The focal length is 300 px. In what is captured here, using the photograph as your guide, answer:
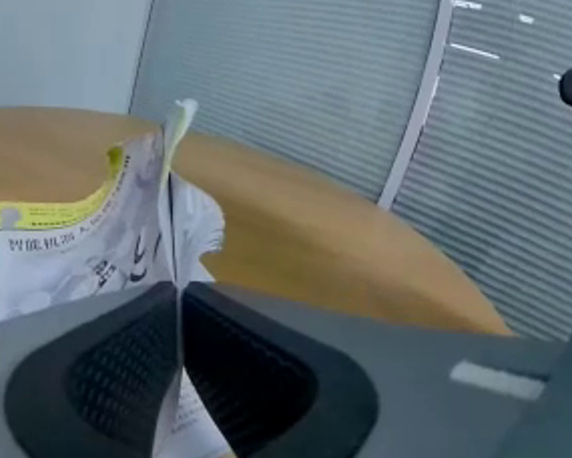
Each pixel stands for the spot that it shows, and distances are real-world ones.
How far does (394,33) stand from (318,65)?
0.736ft

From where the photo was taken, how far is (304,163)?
90.2 centimetres

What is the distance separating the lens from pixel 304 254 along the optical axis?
0.437m

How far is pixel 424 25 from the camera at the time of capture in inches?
26.33

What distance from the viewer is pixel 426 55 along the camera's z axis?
68.8 centimetres

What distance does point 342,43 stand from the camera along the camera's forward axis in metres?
0.759

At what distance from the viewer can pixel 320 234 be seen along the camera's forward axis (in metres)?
0.510

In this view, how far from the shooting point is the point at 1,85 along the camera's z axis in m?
0.775

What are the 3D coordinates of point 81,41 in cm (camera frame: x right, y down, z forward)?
(-89.0, -82.8, 96.2)

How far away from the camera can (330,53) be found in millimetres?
781

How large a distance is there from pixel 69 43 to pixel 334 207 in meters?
1.302

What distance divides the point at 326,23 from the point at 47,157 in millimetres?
799

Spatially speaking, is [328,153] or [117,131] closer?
[117,131]

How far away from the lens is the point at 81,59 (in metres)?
1.009

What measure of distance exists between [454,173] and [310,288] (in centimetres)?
57.0

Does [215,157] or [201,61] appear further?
[201,61]

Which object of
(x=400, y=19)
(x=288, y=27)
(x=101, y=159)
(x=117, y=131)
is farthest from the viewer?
(x=288, y=27)

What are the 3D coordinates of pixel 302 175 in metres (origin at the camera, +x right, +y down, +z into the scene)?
(0.042, -0.127, 0.758)

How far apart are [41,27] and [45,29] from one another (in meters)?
0.021

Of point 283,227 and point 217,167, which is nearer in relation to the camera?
point 283,227

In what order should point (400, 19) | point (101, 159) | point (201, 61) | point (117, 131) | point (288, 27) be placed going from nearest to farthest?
point (101, 159), point (117, 131), point (400, 19), point (288, 27), point (201, 61)

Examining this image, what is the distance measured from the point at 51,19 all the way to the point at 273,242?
1331mm

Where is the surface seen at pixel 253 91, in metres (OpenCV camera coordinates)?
(-0.084, -0.431, 0.902)
